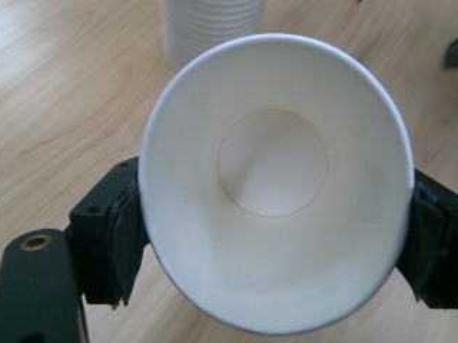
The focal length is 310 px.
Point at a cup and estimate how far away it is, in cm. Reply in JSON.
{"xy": [275, 179], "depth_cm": 11.5}
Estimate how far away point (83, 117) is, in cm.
21.0
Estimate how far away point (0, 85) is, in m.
0.212
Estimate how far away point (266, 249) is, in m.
0.098
